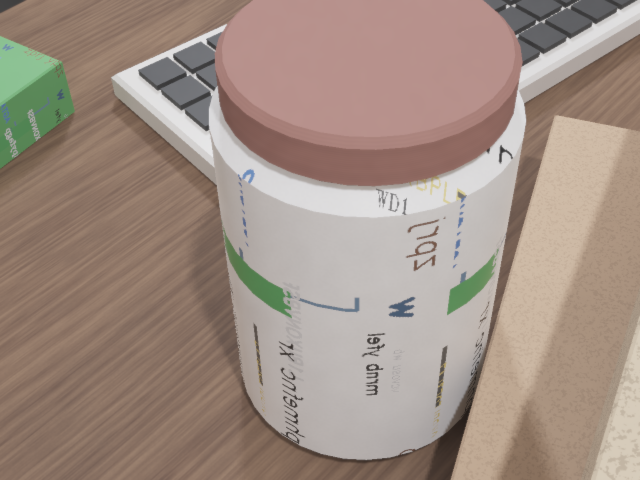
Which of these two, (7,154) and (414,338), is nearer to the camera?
(414,338)

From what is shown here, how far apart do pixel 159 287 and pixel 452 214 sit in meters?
0.16

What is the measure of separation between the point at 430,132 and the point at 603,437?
0.07 meters

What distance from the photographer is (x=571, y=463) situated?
262 millimetres

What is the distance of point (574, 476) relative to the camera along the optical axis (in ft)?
0.85

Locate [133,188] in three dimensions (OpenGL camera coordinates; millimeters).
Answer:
(-79, 22, -398)

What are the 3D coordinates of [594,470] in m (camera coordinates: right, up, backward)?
(0.053, -0.044, -0.180)

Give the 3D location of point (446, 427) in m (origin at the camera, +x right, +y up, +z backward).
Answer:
(0.041, -0.061, -0.303)

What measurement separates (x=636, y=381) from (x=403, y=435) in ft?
0.36

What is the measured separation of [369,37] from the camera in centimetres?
23.7

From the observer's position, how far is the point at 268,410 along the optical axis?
303 mm

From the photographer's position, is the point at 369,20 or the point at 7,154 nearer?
the point at 369,20

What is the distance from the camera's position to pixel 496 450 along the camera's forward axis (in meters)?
0.27

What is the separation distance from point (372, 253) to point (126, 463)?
0.13 m

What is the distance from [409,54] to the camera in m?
0.23

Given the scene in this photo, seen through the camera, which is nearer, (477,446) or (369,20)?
(369,20)

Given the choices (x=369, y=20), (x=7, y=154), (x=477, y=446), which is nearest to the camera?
(x=369, y=20)

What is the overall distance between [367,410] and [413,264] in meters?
0.06

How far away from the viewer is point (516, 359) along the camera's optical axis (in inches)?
11.32

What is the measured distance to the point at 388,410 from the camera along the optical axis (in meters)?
0.28

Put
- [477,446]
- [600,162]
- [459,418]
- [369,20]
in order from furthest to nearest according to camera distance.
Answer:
[600,162] → [459,418] → [477,446] → [369,20]

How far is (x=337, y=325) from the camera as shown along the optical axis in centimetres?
25.1

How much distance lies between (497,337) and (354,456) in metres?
0.06
